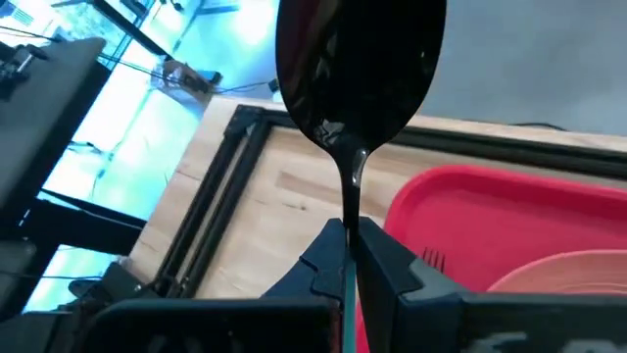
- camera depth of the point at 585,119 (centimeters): 108.5
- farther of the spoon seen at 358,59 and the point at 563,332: spoon seen at 358,59
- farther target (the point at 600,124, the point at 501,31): point at 501,31
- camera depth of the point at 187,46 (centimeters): 267.1
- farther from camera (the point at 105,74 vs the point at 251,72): point at 251,72
